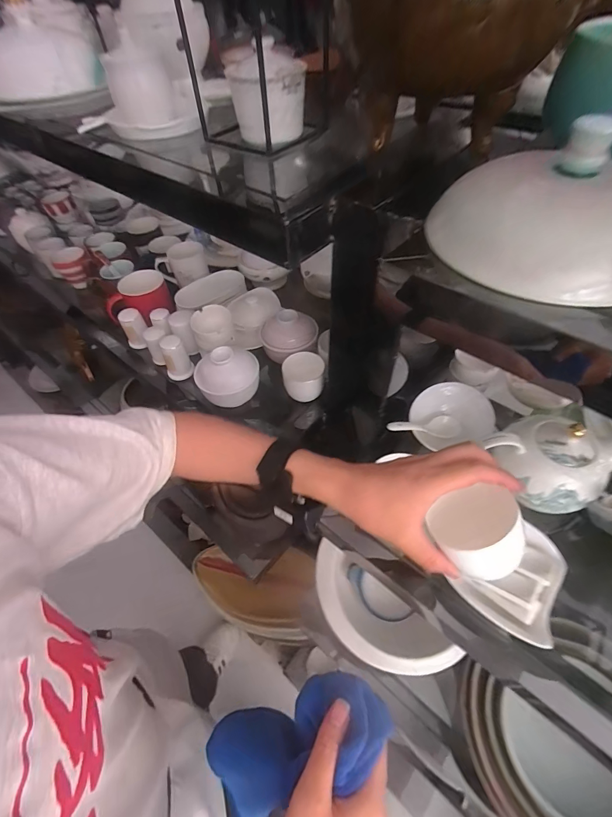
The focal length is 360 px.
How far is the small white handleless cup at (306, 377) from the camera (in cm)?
63.2
